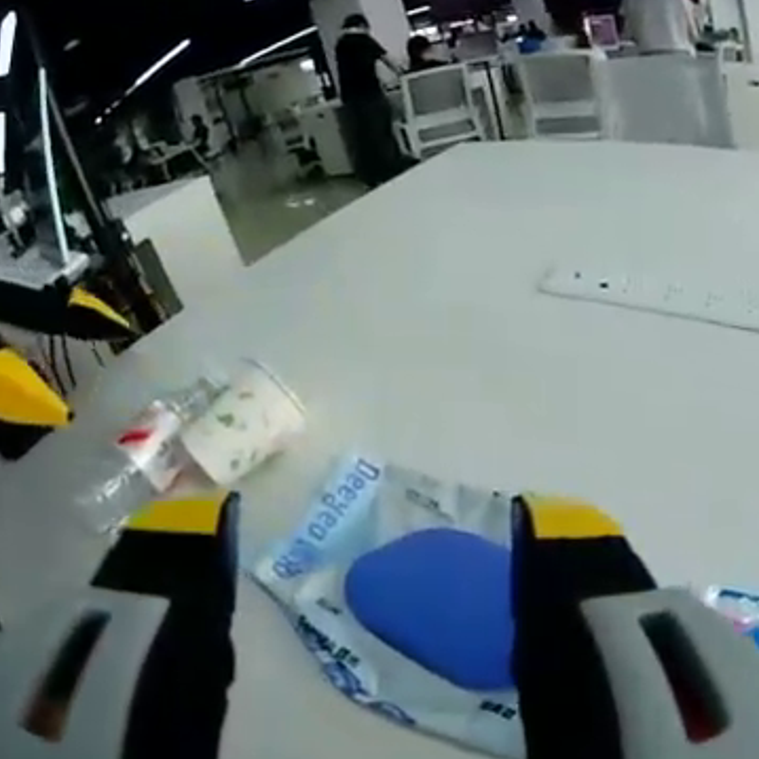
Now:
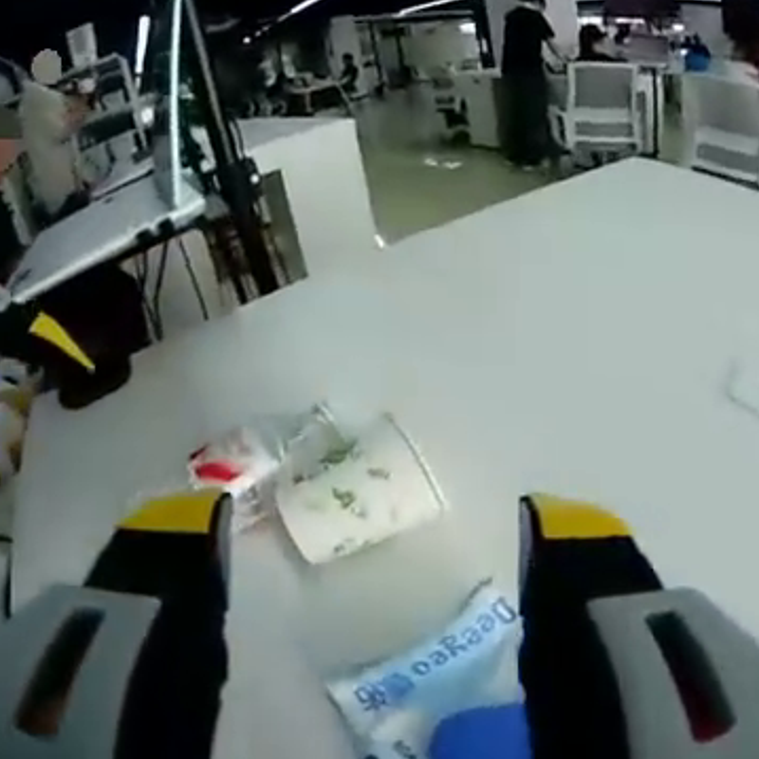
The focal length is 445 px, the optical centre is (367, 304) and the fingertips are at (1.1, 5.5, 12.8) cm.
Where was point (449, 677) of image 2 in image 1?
[343, 535]
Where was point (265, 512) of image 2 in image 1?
[180, 462]
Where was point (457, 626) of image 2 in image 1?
[332, 486]
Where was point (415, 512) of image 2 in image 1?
[282, 416]
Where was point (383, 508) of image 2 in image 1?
[257, 419]
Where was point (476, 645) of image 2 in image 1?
[354, 501]
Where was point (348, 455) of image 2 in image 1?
[223, 392]
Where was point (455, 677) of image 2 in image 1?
[348, 533]
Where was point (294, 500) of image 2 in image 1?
[192, 432]
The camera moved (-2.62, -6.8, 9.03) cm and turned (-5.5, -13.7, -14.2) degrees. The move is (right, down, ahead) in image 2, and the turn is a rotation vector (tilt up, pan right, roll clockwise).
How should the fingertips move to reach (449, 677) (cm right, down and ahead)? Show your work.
Same point in image 1: (343, 535)
Lens distortion: too large to triangulate
Depth by eye ≈ 15.3 cm
Right of the camera ≈ 3.9 cm
Down from the camera ≈ 17.8 cm
From the fingertips = (right, down, depth) − fingertips = (3.9, 17.8, 15.3) − (1.1, 5.5, 12.8) = (2.8, 12.3, 2.5) cm
Between the fingers? no
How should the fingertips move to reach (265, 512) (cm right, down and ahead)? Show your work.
Same point in image 1: (180, 462)
Lens distortion: large, but it mostly cancels out here
With the camera's turn undone = (180, 462) rotated by (5.5, 13.7, 14.2) degrees = (274, 373)
Disparity in y = 373 − 512 = -139 px
Pixels from centre = 373 − 304 = 69 px
Depth = (focal length × move down − pixels from centre × move ahead) / disparity = (445 × (-6.8) − 69 × 9.03) / (-139) = (-3026 − 623.07) / (-139) = -3649.07 / (-139) = 26.3 cm
Right of the camera ≈ -6.7 cm
Down from the camera ≈ 13.7 cm
From the fingertips = (right, down, depth) − fingertips = (-6.7, 13.7, 26.3) − (1.1, 5.5, 12.8) = (-7.8, 8.2, 13.5) cm
Between the fingers? no
